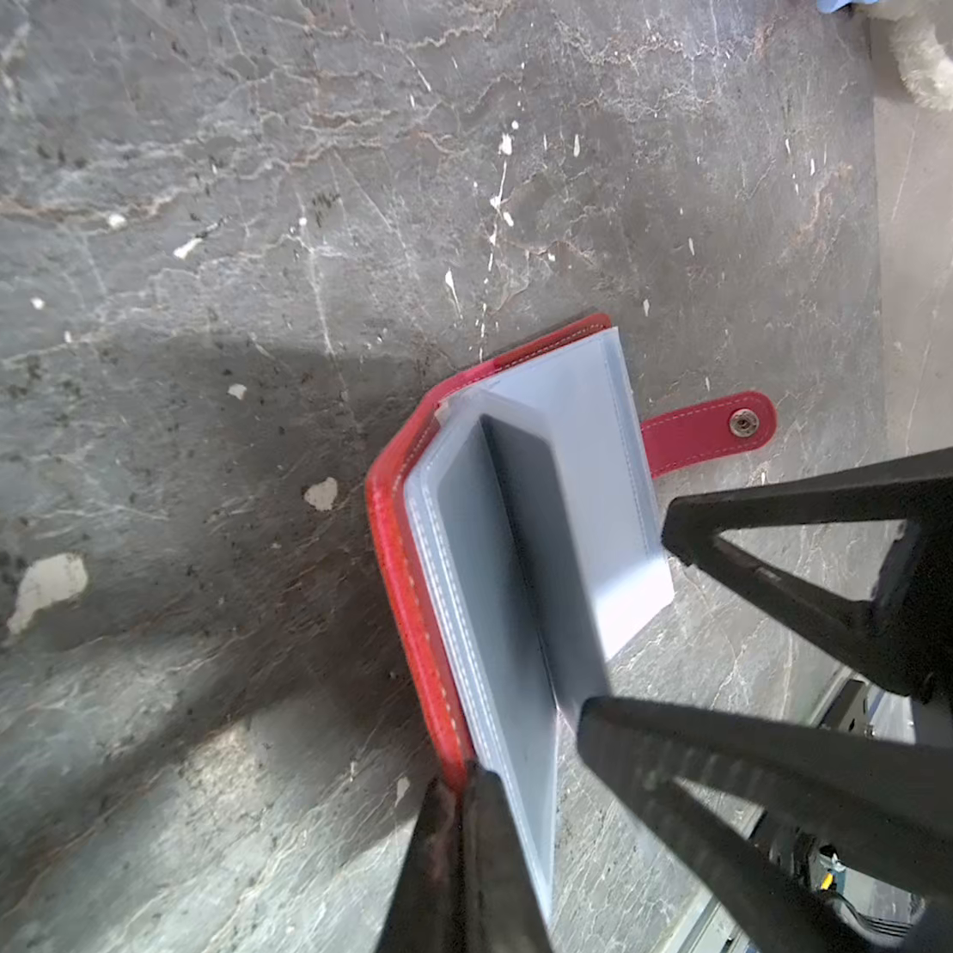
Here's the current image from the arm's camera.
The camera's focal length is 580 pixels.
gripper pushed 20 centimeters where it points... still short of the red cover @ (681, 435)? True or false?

False

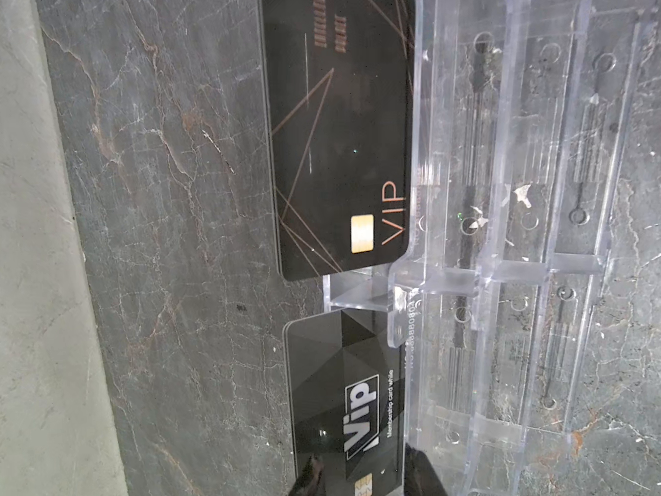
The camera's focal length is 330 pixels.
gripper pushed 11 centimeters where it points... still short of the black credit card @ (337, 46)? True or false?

False

